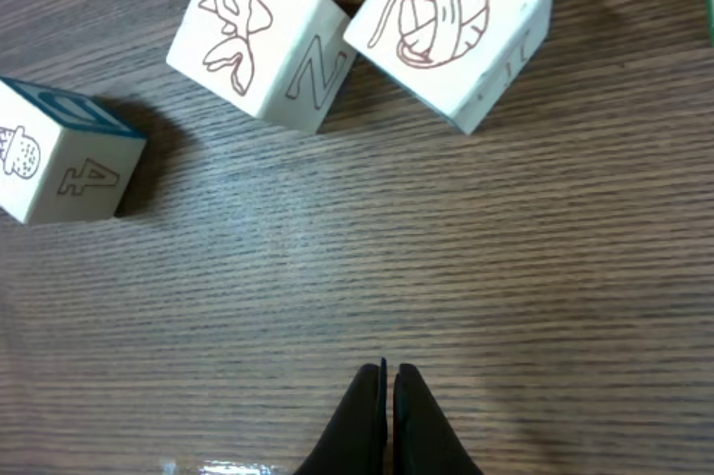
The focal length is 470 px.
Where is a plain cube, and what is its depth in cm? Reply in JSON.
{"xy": [259, 48], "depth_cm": 10.1}
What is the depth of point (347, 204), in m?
0.13
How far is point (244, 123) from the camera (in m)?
0.14
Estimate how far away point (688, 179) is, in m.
0.10
